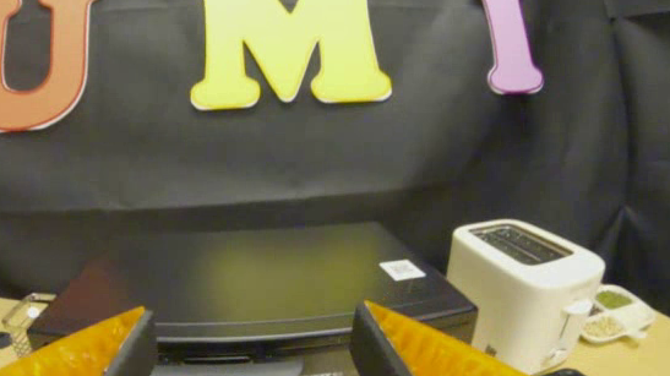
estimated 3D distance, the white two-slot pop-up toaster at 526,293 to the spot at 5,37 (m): 0.863
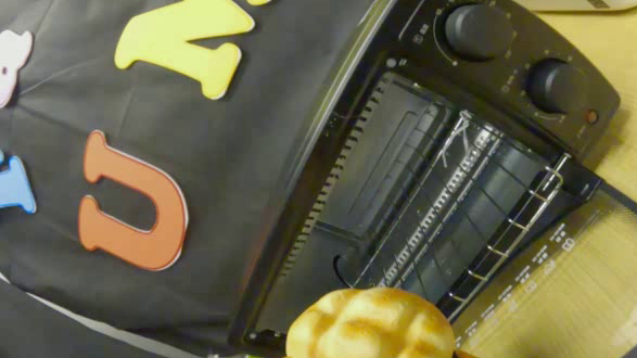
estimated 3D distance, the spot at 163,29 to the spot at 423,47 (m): 0.612
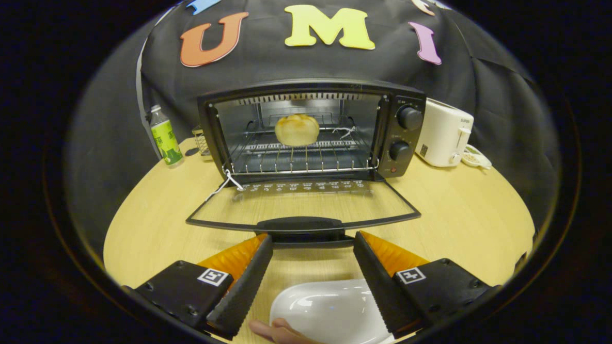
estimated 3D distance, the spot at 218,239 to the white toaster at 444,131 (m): 0.470
